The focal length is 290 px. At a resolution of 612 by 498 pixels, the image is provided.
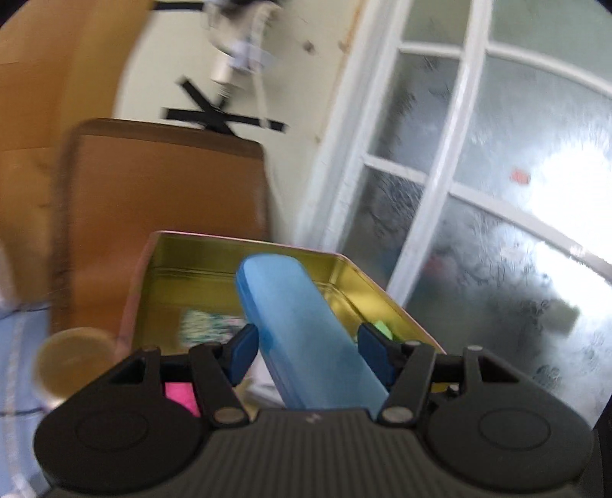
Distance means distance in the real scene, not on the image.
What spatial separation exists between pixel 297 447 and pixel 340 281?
43.6cm

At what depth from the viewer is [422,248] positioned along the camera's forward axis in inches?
17.63

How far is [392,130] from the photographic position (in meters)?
0.510

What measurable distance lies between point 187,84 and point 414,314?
53.8 centimetres

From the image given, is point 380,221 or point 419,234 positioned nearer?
point 419,234

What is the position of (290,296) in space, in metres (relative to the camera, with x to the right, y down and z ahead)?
(-0.013, 0.018, 0.160)

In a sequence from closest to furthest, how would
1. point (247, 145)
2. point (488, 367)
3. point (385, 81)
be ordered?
point (488, 367) → point (247, 145) → point (385, 81)

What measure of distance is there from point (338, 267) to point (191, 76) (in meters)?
0.390

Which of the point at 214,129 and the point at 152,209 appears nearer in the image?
the point at 152,209

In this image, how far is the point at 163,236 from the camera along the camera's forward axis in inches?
13.40

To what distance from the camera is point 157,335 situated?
266 mm

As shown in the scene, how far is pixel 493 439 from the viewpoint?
0.044 meters

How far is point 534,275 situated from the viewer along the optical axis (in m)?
0.335

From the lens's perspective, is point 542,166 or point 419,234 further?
point 419,234

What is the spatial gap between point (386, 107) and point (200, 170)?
389 millimetres

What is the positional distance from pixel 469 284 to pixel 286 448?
0.447 m

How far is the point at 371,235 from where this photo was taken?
0.572 m

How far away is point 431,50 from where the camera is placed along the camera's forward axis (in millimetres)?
411

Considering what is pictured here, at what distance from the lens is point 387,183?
0.533 m

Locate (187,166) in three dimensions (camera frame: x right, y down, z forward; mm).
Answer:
(-183, -141, 365)

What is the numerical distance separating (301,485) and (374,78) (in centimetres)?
64.4

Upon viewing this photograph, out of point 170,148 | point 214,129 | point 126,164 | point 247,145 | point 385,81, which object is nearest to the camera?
point 126,164

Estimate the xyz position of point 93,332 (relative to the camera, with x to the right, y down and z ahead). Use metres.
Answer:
(-0.186, 0.058, 0.182)
